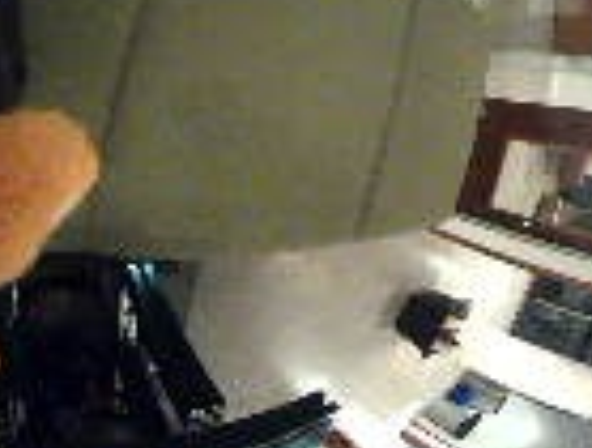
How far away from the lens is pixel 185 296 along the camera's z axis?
2.405 ft

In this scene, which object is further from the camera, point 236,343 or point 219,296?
point 236,343

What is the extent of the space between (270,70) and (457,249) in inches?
102.52

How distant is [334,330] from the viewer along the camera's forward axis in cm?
187.7

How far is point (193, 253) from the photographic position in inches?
21.91

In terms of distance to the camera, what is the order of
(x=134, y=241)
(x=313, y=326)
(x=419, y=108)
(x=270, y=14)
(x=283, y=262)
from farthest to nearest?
(x=313, y=326) > (x=283, y=262) > (x=419, y=108) > (x=134, y=241) > (x=270, y=14)

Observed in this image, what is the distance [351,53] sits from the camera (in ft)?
1.810

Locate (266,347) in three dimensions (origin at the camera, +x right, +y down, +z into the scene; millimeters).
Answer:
(-132, 589, 1577)

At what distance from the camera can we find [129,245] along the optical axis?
481mm

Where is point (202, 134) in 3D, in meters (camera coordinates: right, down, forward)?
(-0.141, -0.125, 0.455)

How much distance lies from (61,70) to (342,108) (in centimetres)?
49.2

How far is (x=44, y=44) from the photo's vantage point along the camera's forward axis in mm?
273

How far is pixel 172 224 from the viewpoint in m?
0.504

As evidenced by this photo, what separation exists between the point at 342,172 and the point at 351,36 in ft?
0.941

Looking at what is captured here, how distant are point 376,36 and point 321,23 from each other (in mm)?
162

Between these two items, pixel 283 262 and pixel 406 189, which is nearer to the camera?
pixel 406 189

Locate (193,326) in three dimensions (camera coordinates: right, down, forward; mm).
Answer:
(-371, 409, 1255)

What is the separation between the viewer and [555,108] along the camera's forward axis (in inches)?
61.96

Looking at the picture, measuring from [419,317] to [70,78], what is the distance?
2.391 meters

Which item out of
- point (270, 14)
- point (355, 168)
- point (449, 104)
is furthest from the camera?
point (449, 104)

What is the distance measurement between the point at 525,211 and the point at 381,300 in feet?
4.244

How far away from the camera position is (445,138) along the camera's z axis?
0.925 m
